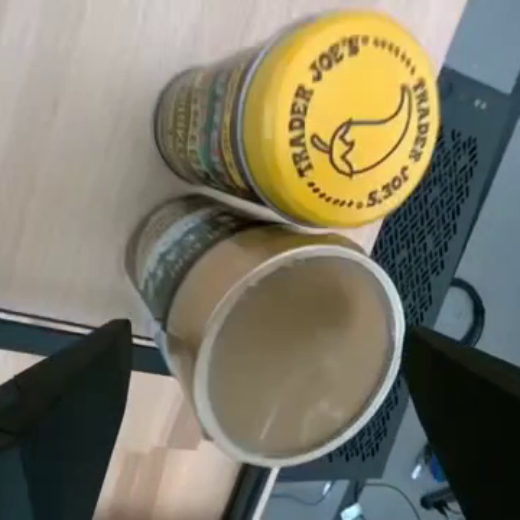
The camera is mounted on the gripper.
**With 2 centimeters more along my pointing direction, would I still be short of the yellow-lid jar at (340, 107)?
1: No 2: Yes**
1

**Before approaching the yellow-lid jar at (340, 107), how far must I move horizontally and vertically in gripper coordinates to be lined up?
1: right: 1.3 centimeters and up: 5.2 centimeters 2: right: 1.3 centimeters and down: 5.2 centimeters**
1

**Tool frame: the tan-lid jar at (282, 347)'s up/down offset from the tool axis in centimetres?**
Down: 0.5 centimeters

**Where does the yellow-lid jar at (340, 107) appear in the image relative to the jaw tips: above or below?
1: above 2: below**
1

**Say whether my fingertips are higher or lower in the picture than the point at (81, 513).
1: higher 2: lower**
1

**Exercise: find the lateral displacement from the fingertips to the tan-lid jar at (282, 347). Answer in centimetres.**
Right: 0.4 centimeters

